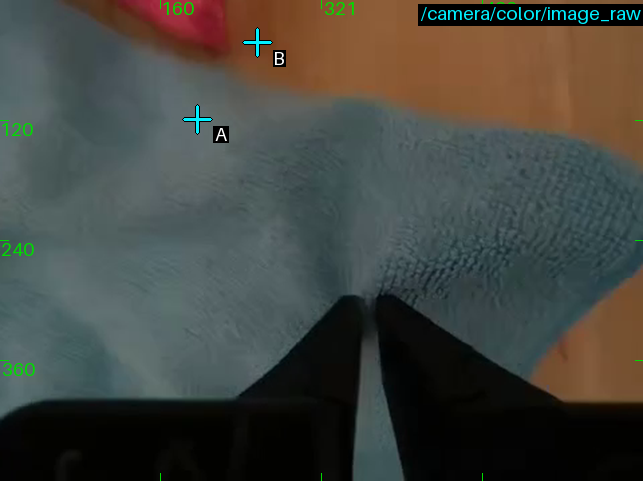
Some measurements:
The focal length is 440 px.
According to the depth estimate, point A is fourteen centimetres from the camera.
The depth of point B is fourteen centimetres.
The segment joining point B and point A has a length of three centimetres.
